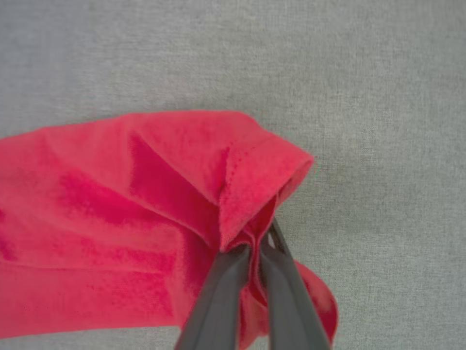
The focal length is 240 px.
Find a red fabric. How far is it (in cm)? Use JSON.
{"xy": [87, 194], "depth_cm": 14.8}
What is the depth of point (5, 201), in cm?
14.7
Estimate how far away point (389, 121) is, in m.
0.16
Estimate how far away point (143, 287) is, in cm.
15.0
